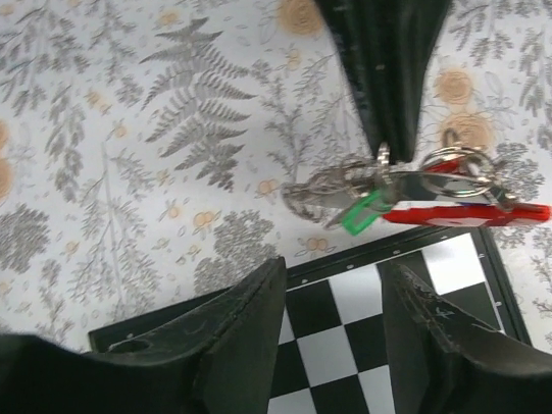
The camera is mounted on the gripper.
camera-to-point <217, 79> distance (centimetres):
39
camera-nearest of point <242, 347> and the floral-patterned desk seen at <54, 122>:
point <242, 347>
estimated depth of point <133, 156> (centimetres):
40
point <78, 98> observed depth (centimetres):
42
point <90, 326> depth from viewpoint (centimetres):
38
